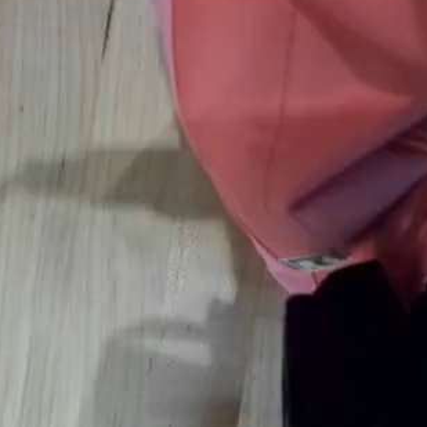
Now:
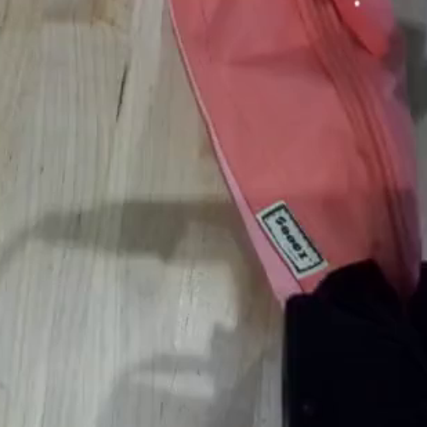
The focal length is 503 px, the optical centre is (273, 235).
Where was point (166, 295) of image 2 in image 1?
[156, 247]
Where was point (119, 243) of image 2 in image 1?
[106, 192]
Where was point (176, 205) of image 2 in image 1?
[167, 152]
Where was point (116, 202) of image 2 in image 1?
[103, 148]
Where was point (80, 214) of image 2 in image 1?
[64, 161]
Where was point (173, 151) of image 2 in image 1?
[164, 93]
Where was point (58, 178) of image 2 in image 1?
[40, 120]
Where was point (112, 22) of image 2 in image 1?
out of view
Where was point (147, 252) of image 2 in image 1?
[135, 202]
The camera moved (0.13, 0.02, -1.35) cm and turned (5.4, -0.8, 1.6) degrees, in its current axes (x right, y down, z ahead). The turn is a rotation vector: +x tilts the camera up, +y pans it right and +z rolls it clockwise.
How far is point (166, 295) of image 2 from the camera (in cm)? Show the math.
Same point in image 1: (156, 247)
Lens distortion: small
Corrected for the turn = (156, 247) rotated by (-5.4, 0.8, -1.6) degrees = (164, 298)
Parallax in y = 298 - 295 = 3 px, too small to triangulate
Depth by eye: about 26.3 cm
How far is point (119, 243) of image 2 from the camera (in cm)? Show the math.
Same point in image 1: (106, 192)
Lens distortion: small
Corrected for the turn = (106, 192) rotated by (-5.4, 0.8, -1.6) degrees = (114, 244)
Parallax in x = 114 - 119 = -5 px, too small to triangulate
Depth by eye: about 26.3 cm
